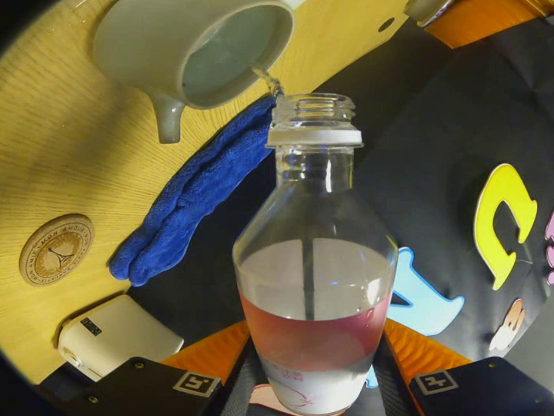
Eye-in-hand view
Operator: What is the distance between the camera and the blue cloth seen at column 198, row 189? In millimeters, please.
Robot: 311 mm.
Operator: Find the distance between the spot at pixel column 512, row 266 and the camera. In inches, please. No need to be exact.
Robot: 17 in.
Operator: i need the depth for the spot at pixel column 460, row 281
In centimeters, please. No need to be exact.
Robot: 43 cm.
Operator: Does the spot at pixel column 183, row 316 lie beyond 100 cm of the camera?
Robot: No.
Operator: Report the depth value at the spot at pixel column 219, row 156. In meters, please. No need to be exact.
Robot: 0.29 m.
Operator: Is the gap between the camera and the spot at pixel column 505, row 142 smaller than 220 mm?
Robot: No.
